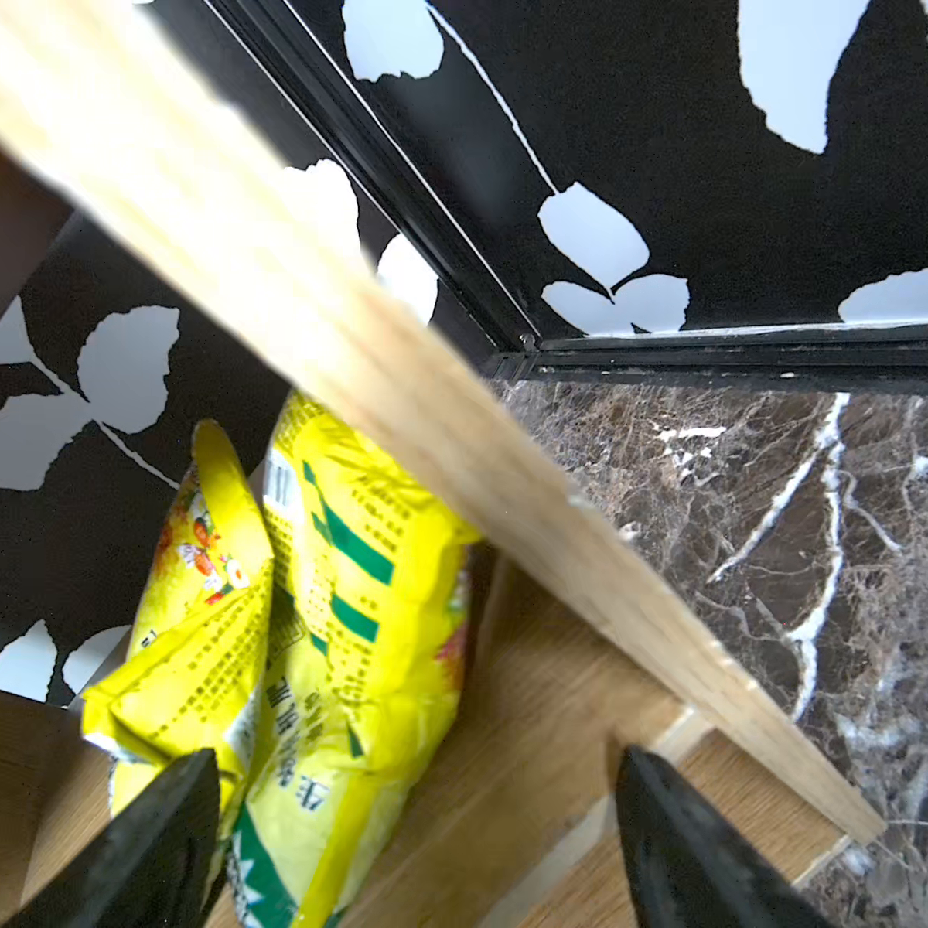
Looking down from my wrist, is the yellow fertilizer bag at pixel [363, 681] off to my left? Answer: Yep
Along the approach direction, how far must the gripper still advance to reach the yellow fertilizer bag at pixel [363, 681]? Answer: That'd be 1.7 cm.
